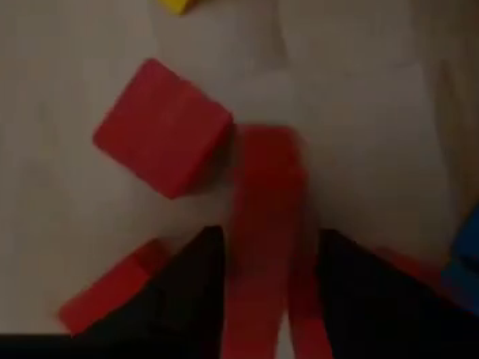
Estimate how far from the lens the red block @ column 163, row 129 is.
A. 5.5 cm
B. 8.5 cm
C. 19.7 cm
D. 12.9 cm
D
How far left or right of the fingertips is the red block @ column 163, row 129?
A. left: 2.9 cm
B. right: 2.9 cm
A
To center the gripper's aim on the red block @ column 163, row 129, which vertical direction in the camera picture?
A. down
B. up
B
